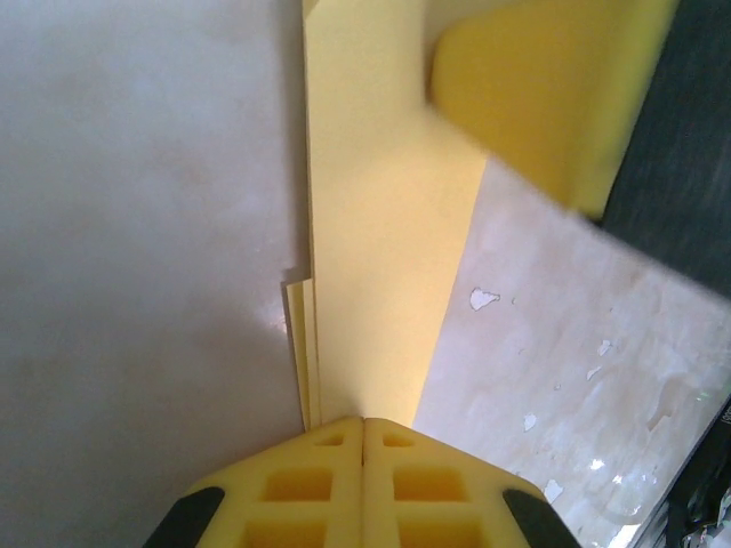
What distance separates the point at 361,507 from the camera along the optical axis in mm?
61

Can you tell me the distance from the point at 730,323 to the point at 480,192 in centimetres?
26.7

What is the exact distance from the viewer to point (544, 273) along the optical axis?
0.417 feet

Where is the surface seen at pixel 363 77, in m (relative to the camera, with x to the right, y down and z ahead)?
(0.001, -0.034, 0.076)

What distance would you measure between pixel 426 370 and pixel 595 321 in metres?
0.084

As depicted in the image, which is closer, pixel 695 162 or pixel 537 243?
pixel 695 162

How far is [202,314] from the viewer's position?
6.9 cm

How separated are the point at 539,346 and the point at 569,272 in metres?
0.024

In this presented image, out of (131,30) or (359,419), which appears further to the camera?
(359,419)

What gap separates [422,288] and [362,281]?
0.67 inches

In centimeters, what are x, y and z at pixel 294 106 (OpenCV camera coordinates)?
(-1.0, -2.7, 7.1)

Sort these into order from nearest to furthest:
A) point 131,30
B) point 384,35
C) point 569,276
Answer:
point 131,30, point 384,35, point 569,276

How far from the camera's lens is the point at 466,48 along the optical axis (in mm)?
75

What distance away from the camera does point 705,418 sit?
0.285 m

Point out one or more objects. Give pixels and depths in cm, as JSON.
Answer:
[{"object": "blurred yellow block", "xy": [537, 91], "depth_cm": 6.5}]

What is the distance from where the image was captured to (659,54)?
0.054 meters

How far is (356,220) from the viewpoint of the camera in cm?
8.2

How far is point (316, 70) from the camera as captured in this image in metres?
0.071
